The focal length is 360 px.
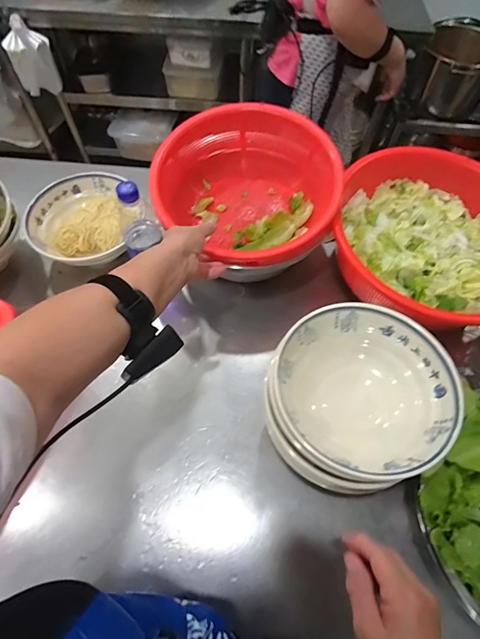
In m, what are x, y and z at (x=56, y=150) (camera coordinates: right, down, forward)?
(-1.036, -0.960, 2.074)

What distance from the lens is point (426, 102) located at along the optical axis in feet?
5.497

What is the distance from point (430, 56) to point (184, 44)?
3.468 feet

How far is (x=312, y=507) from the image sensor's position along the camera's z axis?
0.499m

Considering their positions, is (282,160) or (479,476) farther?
(282,160)

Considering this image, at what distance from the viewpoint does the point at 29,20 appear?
1.459 metres

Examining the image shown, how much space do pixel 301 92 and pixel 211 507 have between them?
107.4cm

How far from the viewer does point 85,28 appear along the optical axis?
1.568m

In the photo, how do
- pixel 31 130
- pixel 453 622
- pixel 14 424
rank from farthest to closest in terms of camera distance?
pixel 31 130
pixel 453 622
pixel 14 424

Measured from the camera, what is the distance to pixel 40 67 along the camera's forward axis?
152.3cm

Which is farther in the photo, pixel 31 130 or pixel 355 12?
pixel 31 130

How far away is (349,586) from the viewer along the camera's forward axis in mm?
312

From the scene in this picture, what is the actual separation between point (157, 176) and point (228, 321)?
0.923 feet

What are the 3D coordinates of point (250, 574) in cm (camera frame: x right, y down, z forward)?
(1.4, 33.4, 47.0)

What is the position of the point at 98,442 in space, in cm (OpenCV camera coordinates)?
(-21.7, 18.9, 55.8)

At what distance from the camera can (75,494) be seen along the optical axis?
52.4cm

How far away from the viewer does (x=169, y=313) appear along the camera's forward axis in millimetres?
706

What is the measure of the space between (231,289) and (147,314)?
1.101ft

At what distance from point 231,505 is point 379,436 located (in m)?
0.232

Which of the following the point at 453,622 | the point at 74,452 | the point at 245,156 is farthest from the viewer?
the point at 245,156

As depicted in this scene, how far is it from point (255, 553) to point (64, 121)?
2232 millimetres

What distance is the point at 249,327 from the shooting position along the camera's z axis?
671mm

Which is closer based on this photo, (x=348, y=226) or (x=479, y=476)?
(x=479, y=476)
